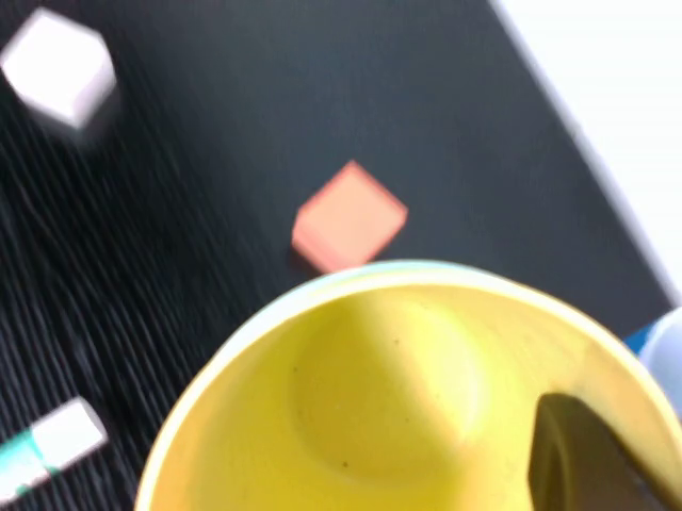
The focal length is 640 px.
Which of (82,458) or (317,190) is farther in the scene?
(317,190)

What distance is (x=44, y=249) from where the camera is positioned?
0.308 metres

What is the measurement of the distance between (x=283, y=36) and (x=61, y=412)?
0.767ft

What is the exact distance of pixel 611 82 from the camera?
39.5 centimetres

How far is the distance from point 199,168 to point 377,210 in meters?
0.102

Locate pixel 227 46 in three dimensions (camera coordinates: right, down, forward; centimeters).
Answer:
(-5.9, -12.2, 36.4)

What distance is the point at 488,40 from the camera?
400 mm

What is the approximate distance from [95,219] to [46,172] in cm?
3.4

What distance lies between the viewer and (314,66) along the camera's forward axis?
37.1 cm

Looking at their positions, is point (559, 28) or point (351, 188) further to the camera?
point (559, 28)

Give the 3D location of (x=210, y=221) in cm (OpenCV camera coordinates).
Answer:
(-6.2, -2.1, 32.7)

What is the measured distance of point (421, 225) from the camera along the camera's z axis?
0.353 meters

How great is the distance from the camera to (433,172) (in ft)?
1.197

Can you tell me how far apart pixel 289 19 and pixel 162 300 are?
18.3 cm

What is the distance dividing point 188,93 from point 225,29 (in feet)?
0.159

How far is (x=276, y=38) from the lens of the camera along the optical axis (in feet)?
1.220

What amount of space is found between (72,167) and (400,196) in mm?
170

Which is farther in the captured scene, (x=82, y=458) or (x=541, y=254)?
(x=541, y=254)

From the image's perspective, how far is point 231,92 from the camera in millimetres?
355

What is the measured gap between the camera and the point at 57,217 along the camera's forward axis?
1.028 feet

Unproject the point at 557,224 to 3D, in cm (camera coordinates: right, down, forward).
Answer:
(12.9, -2.2, 36.9)
